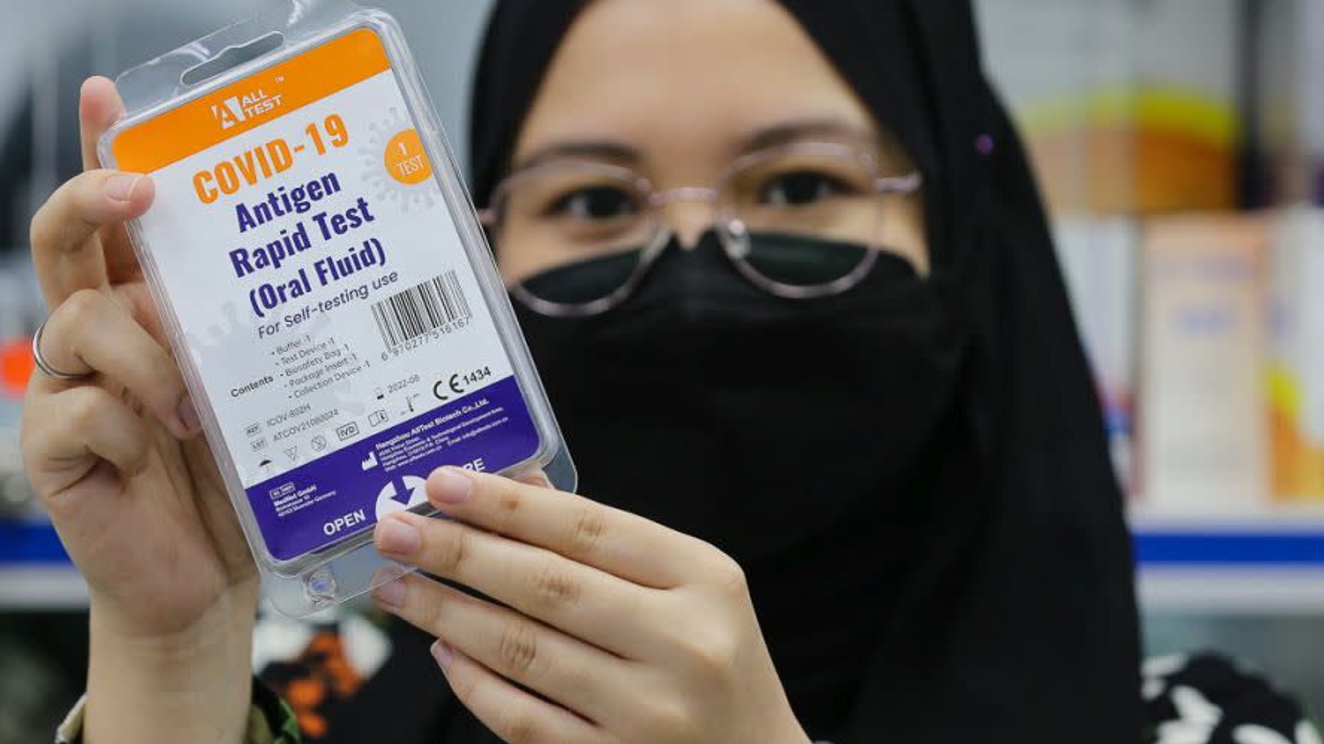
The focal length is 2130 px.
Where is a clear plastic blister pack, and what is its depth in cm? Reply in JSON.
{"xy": [322, 285], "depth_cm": 53.0}
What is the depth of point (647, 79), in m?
0.667
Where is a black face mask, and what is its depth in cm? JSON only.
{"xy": [750, 395], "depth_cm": 66.9}
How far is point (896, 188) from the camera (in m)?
0.686
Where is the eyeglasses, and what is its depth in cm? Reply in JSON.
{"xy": [741, 224], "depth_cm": 67.2}
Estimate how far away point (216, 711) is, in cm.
58.3
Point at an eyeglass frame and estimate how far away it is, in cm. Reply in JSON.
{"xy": [719, 225], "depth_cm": 67.0}
